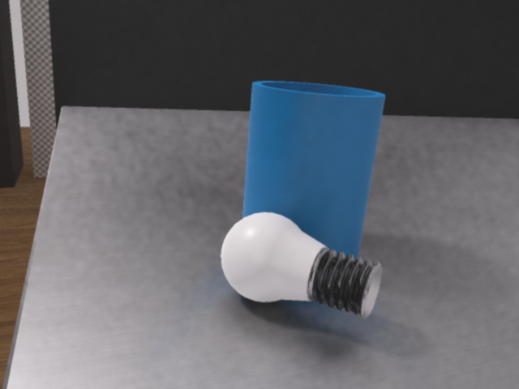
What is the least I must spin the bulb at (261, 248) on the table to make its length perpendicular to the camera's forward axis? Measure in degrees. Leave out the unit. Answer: 29
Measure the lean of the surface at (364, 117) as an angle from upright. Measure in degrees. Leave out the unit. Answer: 0
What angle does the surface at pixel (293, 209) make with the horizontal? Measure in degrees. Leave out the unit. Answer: 90
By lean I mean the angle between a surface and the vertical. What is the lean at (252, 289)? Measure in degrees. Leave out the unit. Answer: 21
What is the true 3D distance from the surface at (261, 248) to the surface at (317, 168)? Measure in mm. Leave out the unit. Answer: 56
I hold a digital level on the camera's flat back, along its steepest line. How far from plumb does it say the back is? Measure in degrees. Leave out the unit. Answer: 18
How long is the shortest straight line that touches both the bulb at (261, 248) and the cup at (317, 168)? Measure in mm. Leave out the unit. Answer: 7
